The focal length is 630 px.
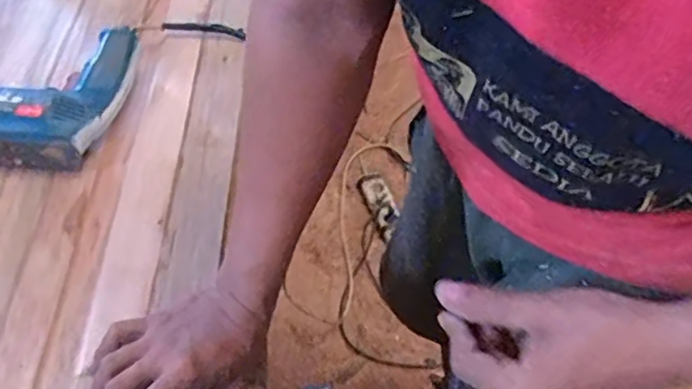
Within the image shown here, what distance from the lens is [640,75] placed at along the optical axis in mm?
259

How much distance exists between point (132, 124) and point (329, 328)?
0.911 meters

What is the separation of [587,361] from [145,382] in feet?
0.978

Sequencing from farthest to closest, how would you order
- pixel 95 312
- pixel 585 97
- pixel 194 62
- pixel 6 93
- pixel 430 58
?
1. pixel 194 62
2. pixel 6 93
3. pixel 95 312
4. pixel 430 58
5. pixel 585 97

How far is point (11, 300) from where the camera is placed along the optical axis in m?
0.533

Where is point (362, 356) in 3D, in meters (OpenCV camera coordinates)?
(0.034, 0.388, 1.473)

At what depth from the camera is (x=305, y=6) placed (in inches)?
14.53

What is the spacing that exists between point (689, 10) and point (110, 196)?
53.5 centimetres

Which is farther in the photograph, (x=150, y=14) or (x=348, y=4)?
(x=150, y=14)

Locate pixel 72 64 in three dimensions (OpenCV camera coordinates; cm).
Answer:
(-34.0, -16.0, 75.6)

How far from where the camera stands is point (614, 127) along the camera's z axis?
288 mm

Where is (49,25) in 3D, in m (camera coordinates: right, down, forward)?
(-0.390, -0.221, 0.803)

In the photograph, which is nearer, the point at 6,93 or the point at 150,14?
the point at 6,93

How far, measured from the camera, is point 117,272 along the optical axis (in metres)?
0.545

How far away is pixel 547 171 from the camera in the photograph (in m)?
0.354

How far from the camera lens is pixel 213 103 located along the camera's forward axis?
696 millimetres

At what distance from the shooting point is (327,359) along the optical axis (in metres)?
1.451

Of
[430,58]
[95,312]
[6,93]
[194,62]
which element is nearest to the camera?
[430,58]

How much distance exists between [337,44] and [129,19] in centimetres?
53.4

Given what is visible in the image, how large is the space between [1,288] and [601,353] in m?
0.494

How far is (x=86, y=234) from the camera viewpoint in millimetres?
587

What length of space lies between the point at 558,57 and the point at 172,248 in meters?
0.397

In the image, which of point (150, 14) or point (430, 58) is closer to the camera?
point (430, 58)
